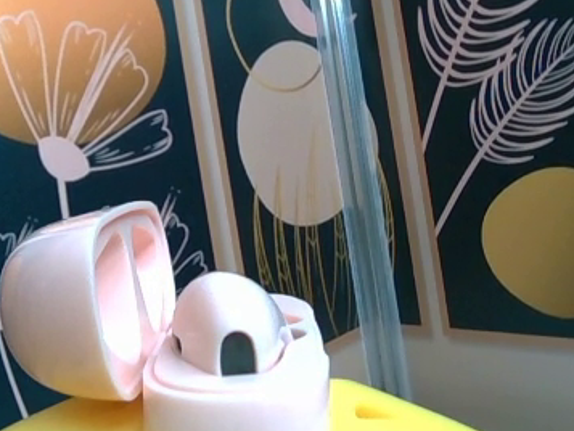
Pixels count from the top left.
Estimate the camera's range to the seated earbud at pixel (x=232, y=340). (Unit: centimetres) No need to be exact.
7 cm
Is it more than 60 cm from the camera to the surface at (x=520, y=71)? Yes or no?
Yes
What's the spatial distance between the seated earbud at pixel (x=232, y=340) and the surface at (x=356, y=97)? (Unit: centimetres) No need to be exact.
86 cm
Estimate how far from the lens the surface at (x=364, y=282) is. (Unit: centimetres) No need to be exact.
94 cm
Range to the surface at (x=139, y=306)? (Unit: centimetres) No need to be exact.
8 cm
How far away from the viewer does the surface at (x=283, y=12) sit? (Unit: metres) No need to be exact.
0.85 m
